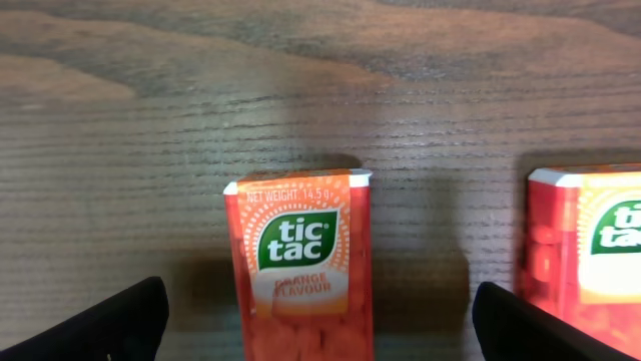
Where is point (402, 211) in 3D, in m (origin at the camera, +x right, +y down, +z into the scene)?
(0.026, 0.009, 0.096)

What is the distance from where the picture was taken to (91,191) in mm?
97

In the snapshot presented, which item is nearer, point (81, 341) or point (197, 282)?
point (81, 341)

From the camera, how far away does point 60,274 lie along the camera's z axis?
0.100 m

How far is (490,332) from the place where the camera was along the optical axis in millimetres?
74

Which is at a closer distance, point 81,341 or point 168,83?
point 81,341

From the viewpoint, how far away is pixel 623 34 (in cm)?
8.9

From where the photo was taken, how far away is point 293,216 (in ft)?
0.275

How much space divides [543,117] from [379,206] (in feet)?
0.174

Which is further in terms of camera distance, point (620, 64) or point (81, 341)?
point (620, 64)

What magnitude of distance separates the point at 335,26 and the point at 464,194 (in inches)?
2.39

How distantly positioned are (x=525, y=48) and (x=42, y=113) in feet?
0.460

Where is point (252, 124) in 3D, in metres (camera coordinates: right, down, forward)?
(-0.018, -0.016, 0.094)

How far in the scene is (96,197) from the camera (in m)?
0.097

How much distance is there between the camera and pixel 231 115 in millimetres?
94

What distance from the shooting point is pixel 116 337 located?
7.3 centimetres

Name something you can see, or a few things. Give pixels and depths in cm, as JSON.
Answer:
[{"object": "orange candy box", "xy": [299, 266], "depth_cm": 8.5}]

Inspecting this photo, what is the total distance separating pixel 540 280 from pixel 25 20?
0.165m
